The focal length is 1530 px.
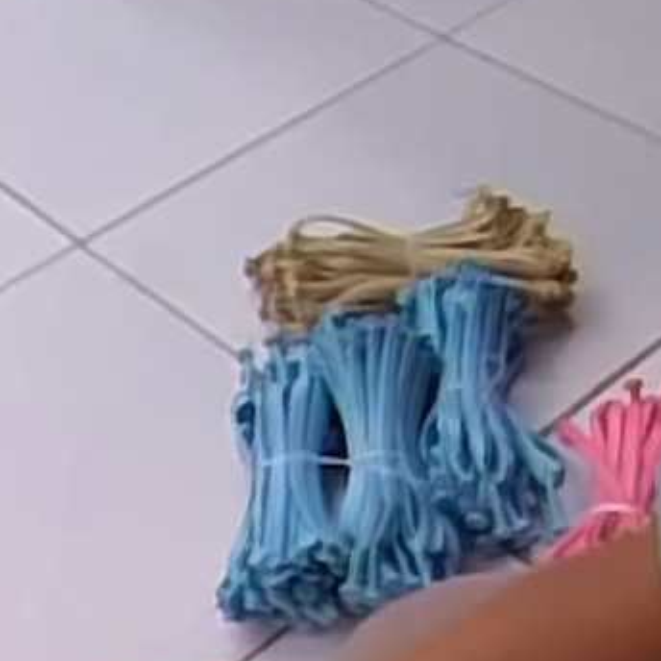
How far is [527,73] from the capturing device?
130.2 centimetres

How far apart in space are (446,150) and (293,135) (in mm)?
157

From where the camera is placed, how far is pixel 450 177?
1391 millimetres

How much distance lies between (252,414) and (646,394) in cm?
24.3

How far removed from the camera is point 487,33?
1.290 metres

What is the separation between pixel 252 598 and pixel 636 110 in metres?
0.704

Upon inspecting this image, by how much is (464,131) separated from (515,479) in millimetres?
508

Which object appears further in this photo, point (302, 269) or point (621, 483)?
point (302, 269)

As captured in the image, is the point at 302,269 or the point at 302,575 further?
the point at 302,269

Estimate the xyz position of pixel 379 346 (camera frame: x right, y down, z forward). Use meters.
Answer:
(0.030, 0.010, 0.926)

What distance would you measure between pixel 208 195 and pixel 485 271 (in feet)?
1.151

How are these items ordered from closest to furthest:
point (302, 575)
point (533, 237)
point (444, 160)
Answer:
point (302, 575) < point (533, 237) < point (444, 160)

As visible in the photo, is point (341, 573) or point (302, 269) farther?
point (302, 269)

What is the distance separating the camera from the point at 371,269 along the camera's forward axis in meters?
1.033

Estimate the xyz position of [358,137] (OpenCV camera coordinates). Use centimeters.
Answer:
(2.4, -16.2, 130.4)

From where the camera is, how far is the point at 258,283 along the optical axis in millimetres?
1055

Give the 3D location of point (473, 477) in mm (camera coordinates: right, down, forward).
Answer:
(83, 85, 880)

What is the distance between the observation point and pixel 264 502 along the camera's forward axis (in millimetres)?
871

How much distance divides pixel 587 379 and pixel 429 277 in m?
0.136

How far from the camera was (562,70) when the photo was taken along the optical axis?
131.2cm

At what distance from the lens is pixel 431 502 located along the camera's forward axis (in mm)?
876

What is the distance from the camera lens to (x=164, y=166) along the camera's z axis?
1647 mm

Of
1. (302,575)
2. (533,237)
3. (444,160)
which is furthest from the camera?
(444,160)
